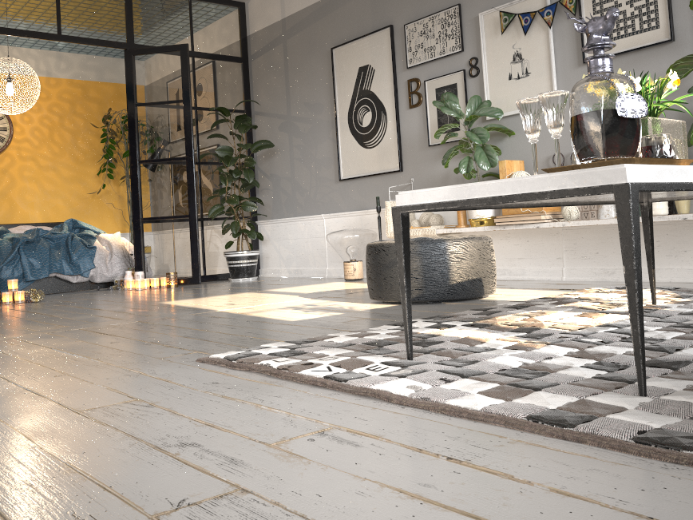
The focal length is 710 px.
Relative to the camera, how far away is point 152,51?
664 centimetres

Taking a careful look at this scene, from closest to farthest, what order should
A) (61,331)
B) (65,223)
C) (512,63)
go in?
1. (61,331)
2. (512,63)
3. (65,223)

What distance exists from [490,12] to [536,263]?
183cm

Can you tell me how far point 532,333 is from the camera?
2.47 metres

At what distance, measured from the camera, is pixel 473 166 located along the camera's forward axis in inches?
204

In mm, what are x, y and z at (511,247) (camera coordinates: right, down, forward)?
(1174, -94, 5072)

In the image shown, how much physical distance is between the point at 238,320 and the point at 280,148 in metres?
3.93

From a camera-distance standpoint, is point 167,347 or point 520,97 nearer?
point 167,347

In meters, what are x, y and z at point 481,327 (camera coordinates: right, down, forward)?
(0.50, 0.25, 2.67)

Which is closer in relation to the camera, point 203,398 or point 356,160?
point 203,398

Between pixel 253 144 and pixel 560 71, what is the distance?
324cm

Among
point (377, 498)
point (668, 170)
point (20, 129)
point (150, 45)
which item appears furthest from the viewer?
point (20, 129)

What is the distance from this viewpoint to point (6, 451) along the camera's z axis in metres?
1.45

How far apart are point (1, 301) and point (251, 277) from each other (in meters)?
2.24

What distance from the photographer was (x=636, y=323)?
5.00 feet

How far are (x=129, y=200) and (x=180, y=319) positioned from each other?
18.7 feet

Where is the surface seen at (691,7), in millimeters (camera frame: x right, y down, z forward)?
(1812, -1322, 3656)

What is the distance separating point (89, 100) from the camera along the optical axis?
29.8 ft

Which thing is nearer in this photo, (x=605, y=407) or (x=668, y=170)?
(x=605, y=407)

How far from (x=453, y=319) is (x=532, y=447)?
164cm

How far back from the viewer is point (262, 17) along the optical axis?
729 centimetres

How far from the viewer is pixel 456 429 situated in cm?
141

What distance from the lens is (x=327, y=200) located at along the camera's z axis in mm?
6650
